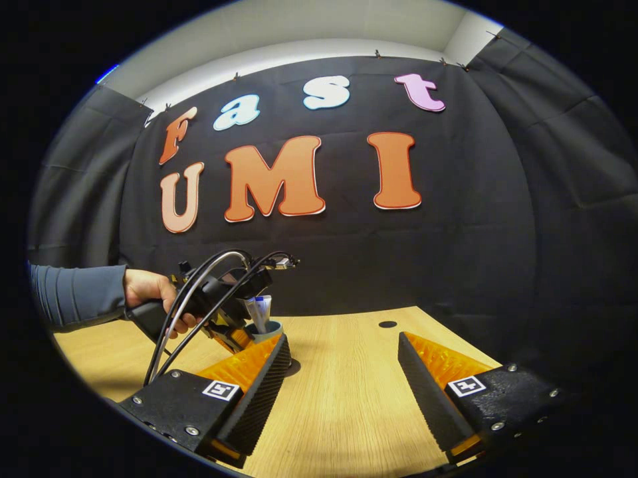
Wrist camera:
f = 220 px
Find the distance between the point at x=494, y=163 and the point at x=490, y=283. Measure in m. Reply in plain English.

The segment joining the point at x=494, y=163 and the point at x=490, y=283 has a length of 0.484 m.

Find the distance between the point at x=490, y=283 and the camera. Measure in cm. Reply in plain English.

The distance from the camera to the point at x=490, y=283 is 55.2 cm.

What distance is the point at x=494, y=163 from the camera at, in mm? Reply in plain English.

From where the picture was taken, the point at x=494, y=163 is about 499 mm away.

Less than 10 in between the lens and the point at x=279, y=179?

No.

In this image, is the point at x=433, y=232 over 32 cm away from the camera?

Yes.

